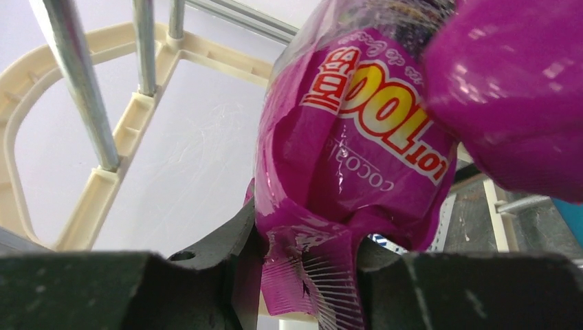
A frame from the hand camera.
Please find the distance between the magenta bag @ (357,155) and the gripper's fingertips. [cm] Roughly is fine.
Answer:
8cm
